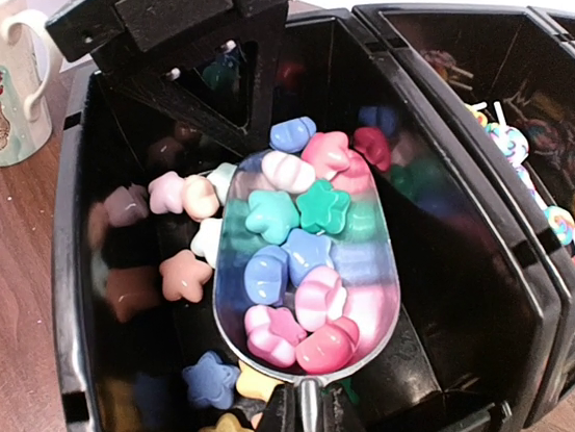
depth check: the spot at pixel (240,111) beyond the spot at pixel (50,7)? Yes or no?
No.
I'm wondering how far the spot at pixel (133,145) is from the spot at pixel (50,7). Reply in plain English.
It comes to 37.8cm.
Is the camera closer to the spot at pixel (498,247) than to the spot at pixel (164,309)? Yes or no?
Yes.
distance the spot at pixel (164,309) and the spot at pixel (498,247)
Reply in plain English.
About 12.4cm.
